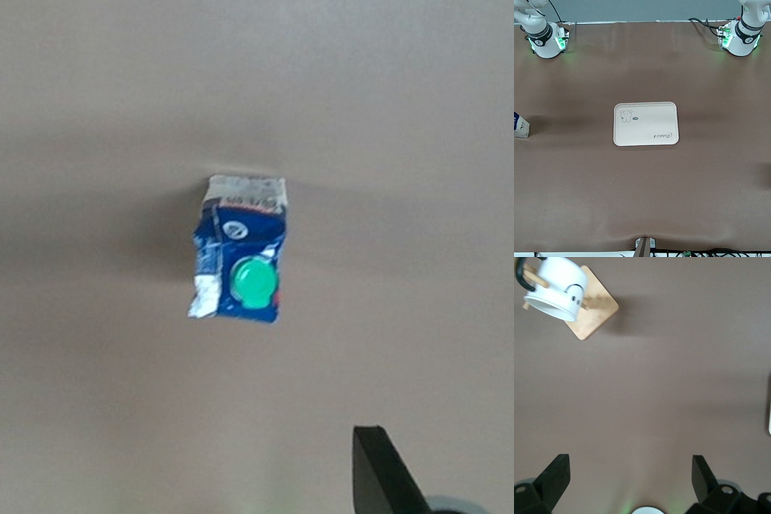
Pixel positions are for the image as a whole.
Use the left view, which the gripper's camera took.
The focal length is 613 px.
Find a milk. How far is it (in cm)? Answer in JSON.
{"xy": [242, 269], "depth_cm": 43.5}
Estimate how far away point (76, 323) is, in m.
0.669
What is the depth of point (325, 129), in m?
0.606
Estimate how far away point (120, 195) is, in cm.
63.0
